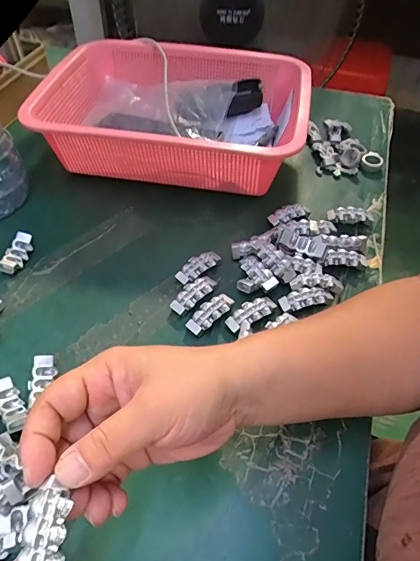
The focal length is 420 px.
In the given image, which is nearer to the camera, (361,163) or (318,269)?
(318,269)

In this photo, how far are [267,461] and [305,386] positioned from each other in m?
0.08

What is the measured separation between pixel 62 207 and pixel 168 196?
117 mm

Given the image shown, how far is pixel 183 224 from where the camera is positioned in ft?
1.46

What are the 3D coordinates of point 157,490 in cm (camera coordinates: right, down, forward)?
(-3.5, 14.1, 28.1)

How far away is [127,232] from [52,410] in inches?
10.08

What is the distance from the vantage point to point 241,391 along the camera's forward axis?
0.23 metres

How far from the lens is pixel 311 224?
0.41 metres

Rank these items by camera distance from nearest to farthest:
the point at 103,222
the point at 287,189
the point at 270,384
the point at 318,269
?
the point at 270,384, the point at 318,269, the point at 103,222, the point at 287,189

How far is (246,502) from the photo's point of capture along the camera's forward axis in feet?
0.92

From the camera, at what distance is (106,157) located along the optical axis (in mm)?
456

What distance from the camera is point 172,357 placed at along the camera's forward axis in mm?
227

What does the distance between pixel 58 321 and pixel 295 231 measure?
0.24m

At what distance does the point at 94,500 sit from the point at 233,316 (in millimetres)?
189

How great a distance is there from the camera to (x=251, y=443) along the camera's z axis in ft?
0.99

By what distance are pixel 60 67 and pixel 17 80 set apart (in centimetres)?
9.0

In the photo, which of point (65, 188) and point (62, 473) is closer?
point (62, 473)

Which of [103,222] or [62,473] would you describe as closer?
[62,473]

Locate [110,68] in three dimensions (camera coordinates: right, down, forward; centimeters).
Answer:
(-13.4, -28.5, 56.2)

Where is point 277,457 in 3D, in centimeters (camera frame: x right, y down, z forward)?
(4.8, 12.5, 29.7)

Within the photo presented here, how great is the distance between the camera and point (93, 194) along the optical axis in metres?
0.48

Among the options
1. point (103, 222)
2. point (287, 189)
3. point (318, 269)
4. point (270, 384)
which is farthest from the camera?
point (287, 189)

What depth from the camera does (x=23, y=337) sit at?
0.36 m
